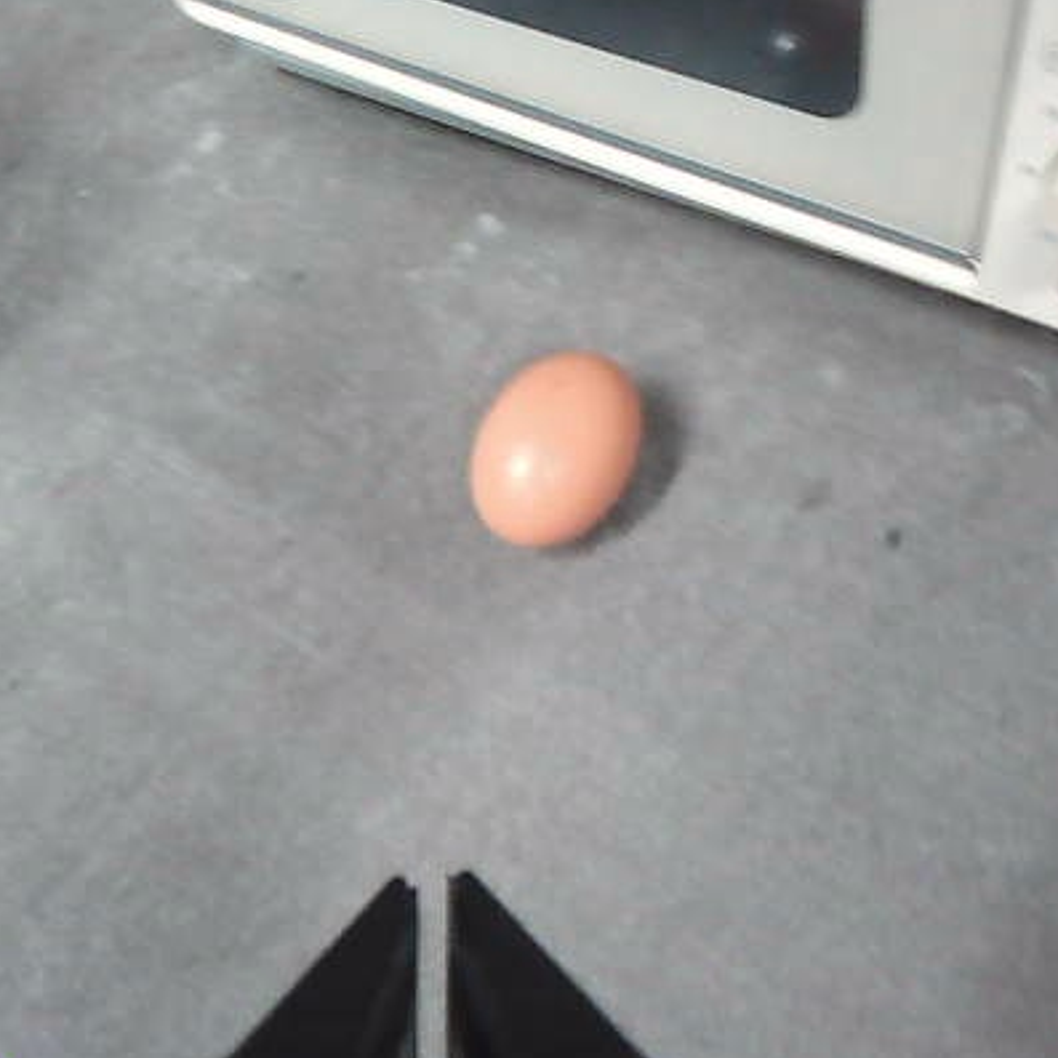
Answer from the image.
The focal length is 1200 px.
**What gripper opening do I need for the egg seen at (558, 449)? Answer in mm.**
46 millimeters.

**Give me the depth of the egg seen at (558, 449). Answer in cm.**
32.2 centimeters.

